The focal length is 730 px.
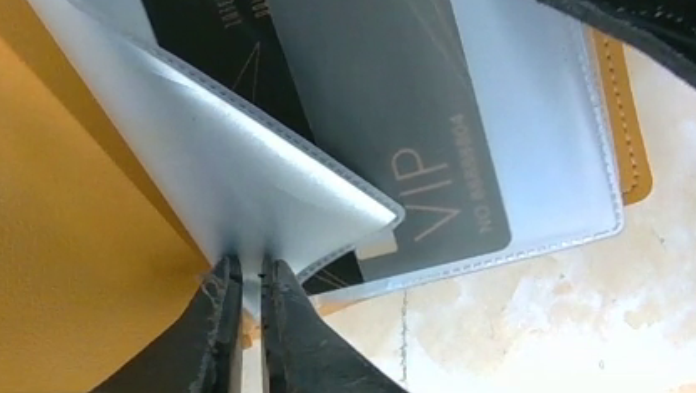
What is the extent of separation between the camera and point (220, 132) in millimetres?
124

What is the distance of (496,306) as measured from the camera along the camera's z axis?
0.181 m

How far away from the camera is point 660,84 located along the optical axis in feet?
0.610

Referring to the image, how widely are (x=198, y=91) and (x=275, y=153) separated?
1.7cm

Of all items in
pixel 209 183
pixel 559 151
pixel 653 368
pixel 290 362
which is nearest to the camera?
pixel 290 362

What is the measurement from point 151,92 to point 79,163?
0.031 metres

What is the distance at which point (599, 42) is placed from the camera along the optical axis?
17.9cm

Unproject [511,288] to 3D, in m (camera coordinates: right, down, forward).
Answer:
(0.038, 0.022, 0.181)

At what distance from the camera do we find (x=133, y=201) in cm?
14.6

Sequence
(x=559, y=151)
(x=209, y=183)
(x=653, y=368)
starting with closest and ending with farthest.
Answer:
(x=209, y=183) → (x=559, y=151) → (x=653, y=368)

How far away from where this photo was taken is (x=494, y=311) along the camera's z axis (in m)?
0.181

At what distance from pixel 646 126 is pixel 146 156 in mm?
124

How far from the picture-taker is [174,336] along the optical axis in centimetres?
9.9

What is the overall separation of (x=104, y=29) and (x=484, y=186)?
78mm

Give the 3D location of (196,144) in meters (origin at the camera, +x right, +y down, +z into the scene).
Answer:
(-0.027, -0.009, 0.125)

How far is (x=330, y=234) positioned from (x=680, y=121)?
0.103 m

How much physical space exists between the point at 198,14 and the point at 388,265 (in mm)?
62

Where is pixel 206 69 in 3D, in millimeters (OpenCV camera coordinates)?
(-27, -24, 134)

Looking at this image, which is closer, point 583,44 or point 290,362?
point 290,362

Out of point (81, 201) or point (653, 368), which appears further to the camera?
point (653, 368)

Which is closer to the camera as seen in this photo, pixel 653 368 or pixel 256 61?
pixel 256 61

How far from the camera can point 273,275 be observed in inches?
5.20

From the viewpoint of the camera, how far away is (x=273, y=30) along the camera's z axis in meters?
0.134
